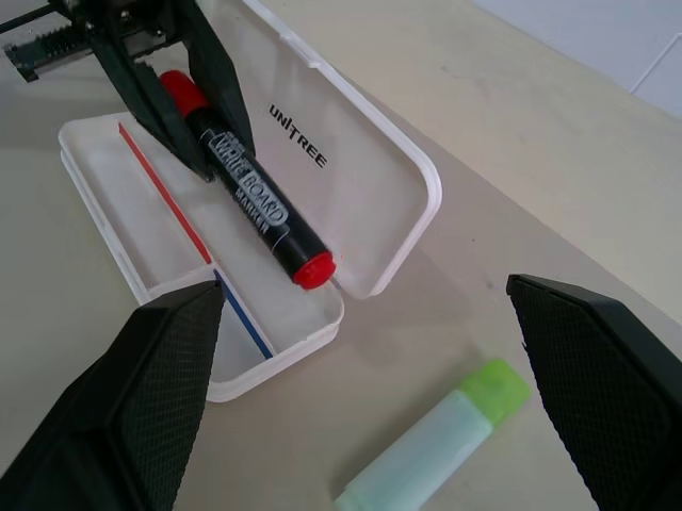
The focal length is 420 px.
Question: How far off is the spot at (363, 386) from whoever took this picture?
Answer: 20.0 cm

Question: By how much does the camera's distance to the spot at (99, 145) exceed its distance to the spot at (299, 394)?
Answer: 6.7 cm

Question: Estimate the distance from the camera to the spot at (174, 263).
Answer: 21.8 cm

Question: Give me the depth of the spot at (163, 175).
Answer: 25.3 cm

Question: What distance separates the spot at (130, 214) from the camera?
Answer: 23.1 cm

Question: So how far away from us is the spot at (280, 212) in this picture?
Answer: 17.0 cm

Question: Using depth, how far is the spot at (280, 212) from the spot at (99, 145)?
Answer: 16.0 cm

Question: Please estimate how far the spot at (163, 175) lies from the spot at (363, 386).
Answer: 17.0 cm

